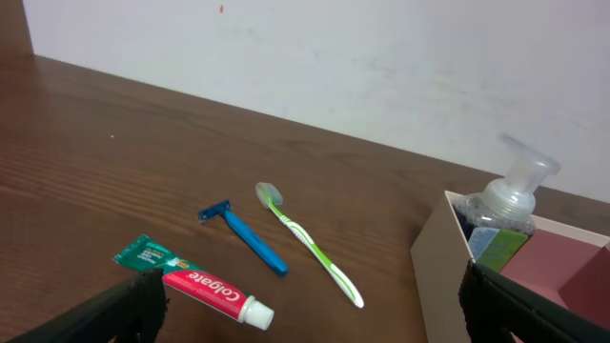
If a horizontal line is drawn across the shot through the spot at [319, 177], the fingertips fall below it.
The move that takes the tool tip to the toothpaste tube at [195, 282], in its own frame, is 9.2 cm to the left, 12.2 cm down and 11.8 cm forward.
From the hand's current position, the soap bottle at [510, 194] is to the right.
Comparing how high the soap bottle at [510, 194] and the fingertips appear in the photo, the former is higher.
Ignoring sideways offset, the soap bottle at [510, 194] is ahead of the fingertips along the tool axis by 17.3 cm.
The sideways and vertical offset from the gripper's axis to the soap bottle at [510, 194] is 18.6 cm to the right and 7.0 cm down.
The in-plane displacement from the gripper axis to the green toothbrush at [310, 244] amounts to 0.3 cm to the right and 14.6 cm down.
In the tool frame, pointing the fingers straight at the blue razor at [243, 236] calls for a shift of 6.6 cm to the left and 12.9 cm down.
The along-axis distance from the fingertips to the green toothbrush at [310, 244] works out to 19.7 cm.
